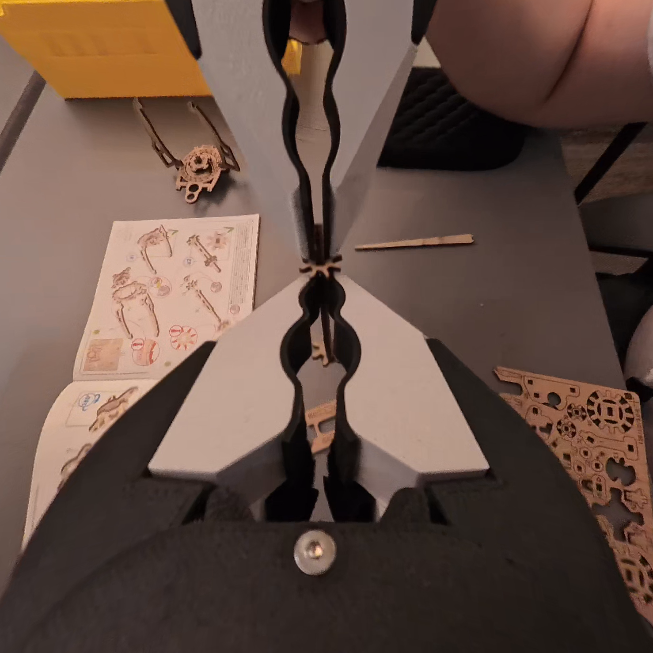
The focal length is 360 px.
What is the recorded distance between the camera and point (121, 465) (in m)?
0.07

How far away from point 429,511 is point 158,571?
0.04 m

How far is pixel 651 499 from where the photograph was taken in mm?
241

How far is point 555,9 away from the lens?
0.776ft

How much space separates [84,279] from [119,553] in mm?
332

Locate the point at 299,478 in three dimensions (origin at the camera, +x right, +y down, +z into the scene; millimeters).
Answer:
(-19, 104, 256)

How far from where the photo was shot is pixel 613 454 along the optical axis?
24.9 centimetres

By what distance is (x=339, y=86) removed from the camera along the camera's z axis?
0.10m

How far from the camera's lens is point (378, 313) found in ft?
0.34

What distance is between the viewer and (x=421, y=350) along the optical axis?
9.2cm

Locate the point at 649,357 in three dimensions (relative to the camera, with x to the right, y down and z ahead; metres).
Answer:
(0.309, 0.027, 0.343)

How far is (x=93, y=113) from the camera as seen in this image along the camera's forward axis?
39.0cm

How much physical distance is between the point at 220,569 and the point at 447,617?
0.03 m

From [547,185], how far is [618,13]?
0.13 m

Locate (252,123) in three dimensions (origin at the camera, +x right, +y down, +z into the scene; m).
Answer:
(-0.022, -0.060, 0.100)

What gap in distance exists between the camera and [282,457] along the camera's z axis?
7.3 cm
